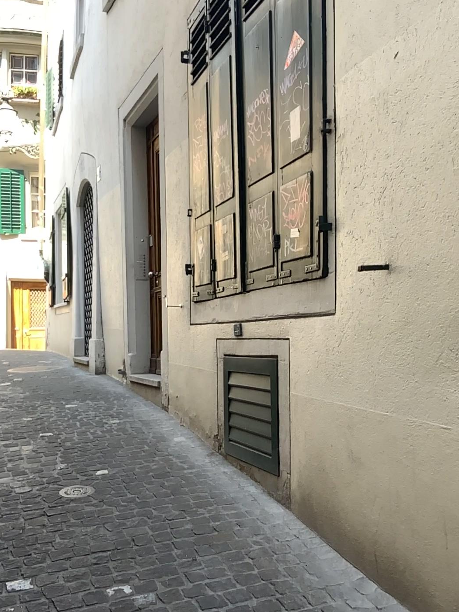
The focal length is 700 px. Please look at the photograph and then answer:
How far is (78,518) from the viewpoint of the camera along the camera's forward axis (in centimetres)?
344

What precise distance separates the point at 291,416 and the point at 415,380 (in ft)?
3.69

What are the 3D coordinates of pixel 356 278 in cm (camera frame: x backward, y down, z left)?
(-286, -11, -52)

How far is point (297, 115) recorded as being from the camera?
3.40m

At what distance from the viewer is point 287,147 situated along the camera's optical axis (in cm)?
351

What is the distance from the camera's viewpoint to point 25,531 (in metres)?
3.28

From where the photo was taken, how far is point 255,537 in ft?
10.4

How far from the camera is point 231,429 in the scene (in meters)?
4.27

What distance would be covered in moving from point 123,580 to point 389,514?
109cm

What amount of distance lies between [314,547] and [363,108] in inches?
73.7

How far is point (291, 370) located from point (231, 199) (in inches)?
49.1

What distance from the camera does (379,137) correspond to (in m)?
2.67

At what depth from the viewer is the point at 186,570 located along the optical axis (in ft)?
9.38

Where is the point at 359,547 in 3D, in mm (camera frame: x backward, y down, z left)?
(-2861, 998, -539)

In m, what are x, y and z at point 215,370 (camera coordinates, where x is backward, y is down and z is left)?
(-4.59, 0.42, 0.09)

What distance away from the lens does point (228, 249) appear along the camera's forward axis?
430 centimetres

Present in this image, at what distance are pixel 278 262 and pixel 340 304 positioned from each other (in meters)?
0.70
